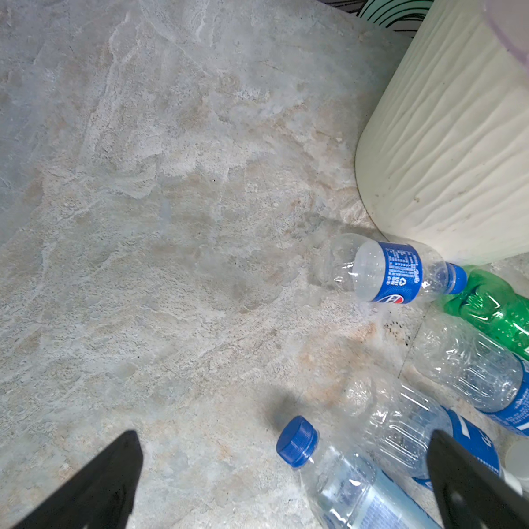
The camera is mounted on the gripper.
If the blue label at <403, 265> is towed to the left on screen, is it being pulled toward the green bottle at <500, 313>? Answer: No.
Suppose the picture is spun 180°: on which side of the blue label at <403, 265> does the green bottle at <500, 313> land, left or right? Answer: Left.
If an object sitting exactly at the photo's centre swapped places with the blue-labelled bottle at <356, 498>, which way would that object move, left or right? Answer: Right.
